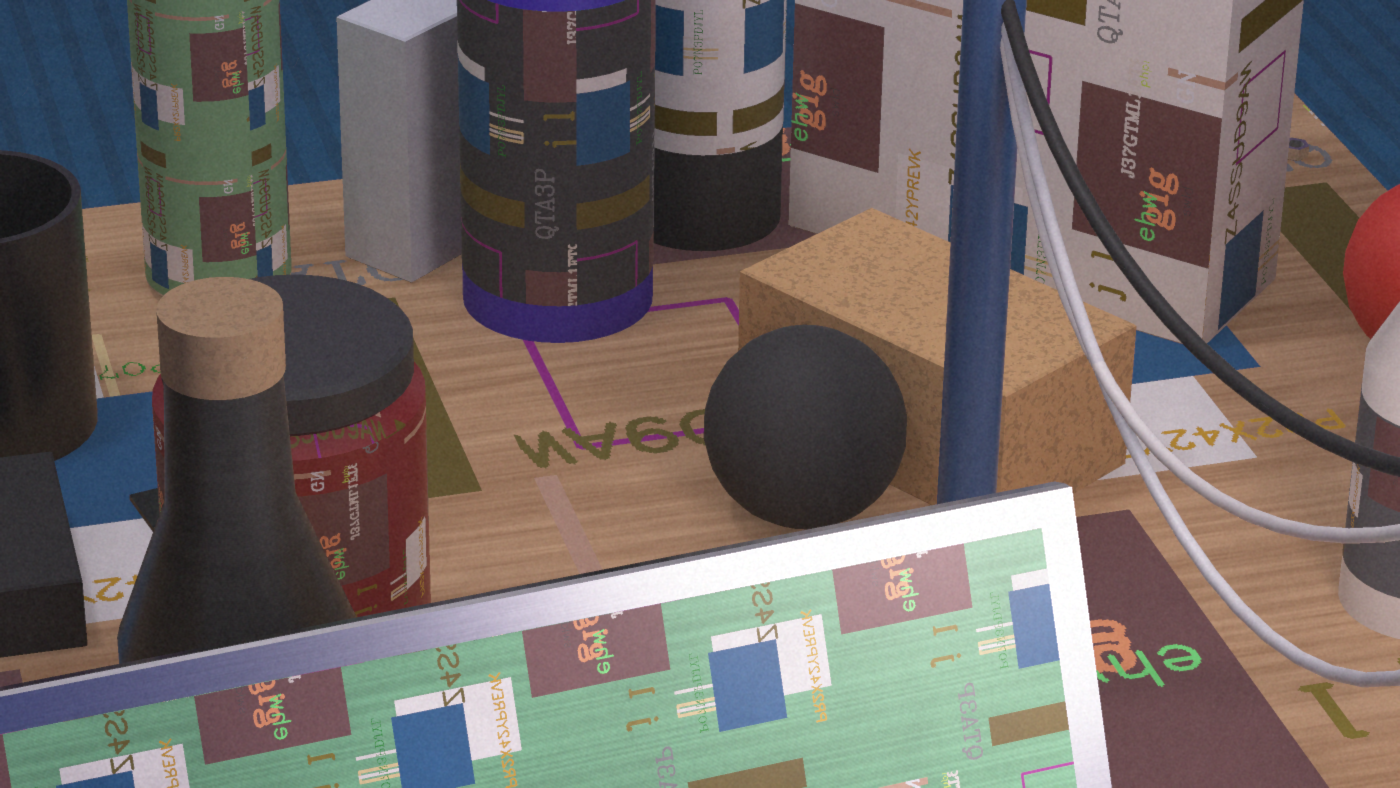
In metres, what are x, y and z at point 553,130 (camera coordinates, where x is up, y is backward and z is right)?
(0.091, -1.333, -0.051)

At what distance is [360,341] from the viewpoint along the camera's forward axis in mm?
1124

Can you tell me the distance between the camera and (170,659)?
0.84 m

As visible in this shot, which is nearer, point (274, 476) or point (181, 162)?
point (274, 476)

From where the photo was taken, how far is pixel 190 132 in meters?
1.35

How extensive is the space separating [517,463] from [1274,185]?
0.987 ft

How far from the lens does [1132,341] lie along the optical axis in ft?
4.21

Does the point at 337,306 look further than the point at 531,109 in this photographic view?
No

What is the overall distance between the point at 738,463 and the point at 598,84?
0.536ft

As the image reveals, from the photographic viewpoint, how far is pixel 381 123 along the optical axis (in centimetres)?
138.7

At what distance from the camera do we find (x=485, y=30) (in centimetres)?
132.4

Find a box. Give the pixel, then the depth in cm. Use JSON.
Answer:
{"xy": [400, 135], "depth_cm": 138.4}

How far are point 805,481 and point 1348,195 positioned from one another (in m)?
0.35

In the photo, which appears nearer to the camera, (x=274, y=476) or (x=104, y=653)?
(x=274, y=476)

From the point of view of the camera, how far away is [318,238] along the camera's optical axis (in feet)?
4.73

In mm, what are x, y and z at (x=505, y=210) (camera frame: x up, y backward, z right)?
(64, -1354, -68)

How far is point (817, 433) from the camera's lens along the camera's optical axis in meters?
1.23

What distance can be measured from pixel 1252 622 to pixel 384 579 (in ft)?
0.91
